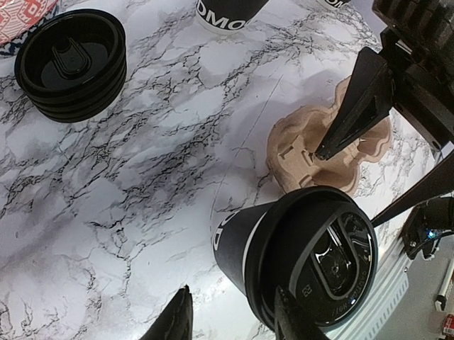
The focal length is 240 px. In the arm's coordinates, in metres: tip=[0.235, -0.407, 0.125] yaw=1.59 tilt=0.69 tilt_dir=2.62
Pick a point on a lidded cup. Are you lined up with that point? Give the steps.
Lidded cup: pixel (305, 261)
Going straight down, the gripper lands at: (182, 255)
Gap right in the picture ~ 0.031 m
Gap up in the picture ~ 0.014 m, after correcting for the viewing angle (in raw pixels, the point is below the landing spot)
Picture right, in the arm's axes = (cos(yaw), sin(yaw)) = (cos(1.59), sin(1.59)) = (-0.019, 1.000)
Picture up, in the arm's axes = (-sin(yaw), cos(yaw)) = (-1.000, -0.019)
Move = gap right * picture right + gap up * picture up = 0.031 * (-0.019, 1.000) + 0.014 * (-1.000, -0.019) = (-0.015, 0.031) m
New position = tip + move = (0.235, -0.407) + (-0.015, 0.031) = (0.220, -0.376) m
Distance to move = sqrt((-0.015)**2 + 0.031**2) = 0.034 m
Lined up (within 0.02 m)? 0.034 >= 0.02, so no
